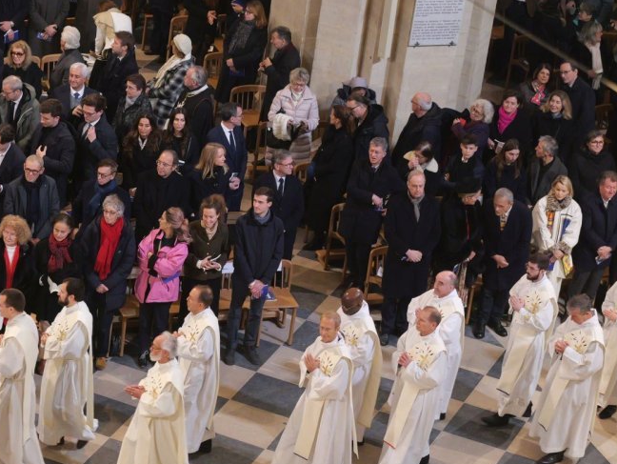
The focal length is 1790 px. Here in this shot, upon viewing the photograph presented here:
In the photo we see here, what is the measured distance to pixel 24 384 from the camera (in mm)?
12727

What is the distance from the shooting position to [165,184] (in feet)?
49.0

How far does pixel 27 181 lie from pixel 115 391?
183 cm

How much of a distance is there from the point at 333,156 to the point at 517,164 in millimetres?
1751

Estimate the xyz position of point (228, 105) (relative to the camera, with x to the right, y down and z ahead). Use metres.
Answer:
(-0.70, -1.10, 15.58)

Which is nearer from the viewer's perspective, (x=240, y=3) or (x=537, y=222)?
(x=537, y=222)

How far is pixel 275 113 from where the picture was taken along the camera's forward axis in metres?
16.6

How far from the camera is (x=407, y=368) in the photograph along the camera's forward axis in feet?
43.5

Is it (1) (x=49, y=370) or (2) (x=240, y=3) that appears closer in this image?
(1) (x=49, y=370)

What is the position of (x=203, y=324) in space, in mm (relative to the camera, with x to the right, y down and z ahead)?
(-762, 669, 12978)

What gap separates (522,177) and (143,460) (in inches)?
188

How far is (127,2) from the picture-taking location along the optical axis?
66.0ft

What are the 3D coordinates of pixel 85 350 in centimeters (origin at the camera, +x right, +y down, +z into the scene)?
(-165, 87, 1321)

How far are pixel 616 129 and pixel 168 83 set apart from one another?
465cm

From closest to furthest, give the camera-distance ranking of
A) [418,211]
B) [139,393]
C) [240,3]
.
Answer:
[139,393], [418,211], [240,3]

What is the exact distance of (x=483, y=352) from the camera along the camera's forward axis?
51.3 ft

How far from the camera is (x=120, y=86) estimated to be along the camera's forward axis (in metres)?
16.5

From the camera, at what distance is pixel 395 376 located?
1423 cm

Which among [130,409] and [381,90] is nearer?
[130,409]

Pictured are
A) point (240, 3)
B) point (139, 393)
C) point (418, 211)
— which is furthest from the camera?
point (240, 3)

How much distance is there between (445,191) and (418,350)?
8.76 ft

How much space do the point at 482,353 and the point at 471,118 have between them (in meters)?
2.19

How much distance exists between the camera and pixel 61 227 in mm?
13789
